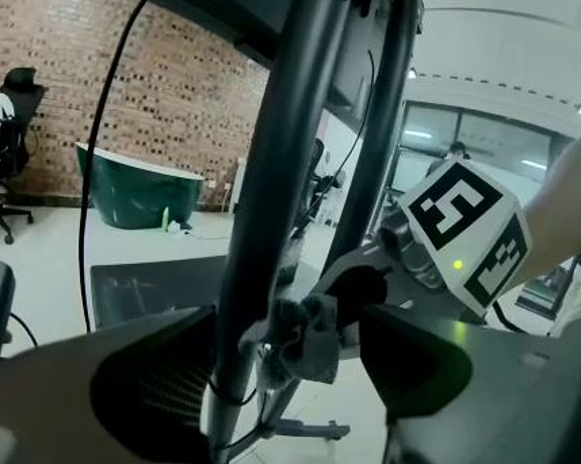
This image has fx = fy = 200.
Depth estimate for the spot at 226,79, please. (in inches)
That's 83.6 in.
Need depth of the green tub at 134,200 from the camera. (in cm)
The green tub at 134,200 sits about 152.2 cm away.
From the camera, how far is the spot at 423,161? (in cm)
It's roughly 308.0 cm from the lens.
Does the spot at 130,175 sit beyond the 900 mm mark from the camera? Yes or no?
yes
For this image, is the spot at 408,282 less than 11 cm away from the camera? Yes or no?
no
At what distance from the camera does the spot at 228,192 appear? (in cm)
That's 283.4 cm.
